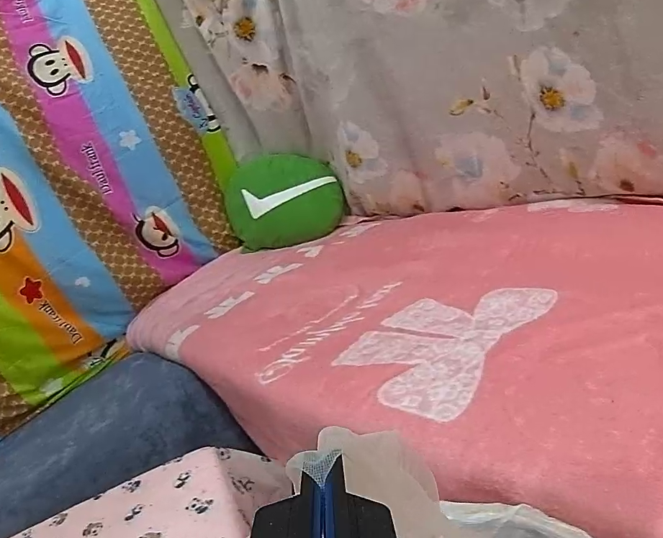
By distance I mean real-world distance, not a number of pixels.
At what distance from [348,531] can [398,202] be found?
117.9cm

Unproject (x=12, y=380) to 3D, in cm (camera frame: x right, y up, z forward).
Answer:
(-81.5, -24.1, 90.1)

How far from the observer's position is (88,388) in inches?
40.10

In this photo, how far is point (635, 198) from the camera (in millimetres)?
733

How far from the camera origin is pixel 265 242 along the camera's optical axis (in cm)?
134.0

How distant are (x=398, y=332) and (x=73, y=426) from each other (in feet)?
2.465

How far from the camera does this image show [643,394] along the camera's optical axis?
322mm

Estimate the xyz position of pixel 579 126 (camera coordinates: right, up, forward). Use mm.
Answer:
(474, 300, 744)

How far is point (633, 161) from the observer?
69.7 centimetres

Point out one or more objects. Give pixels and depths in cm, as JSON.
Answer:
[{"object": "green cushion", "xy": [286, 201], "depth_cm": 131.2}, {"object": "pink blanket", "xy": [610, 377], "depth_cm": 36.2}, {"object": "floral sheet", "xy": [502, 32], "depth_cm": 74.9}]

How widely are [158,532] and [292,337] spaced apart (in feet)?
1.183

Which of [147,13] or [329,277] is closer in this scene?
[329,277]

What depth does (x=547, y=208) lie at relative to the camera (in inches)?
33.50

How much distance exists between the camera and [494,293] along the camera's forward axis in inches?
23.65

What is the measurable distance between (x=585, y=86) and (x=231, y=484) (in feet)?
2.919

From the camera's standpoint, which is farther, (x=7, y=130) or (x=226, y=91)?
(x=226, y=91)

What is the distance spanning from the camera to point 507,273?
2.119ft

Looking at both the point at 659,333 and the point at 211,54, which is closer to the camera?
the point at 659,333
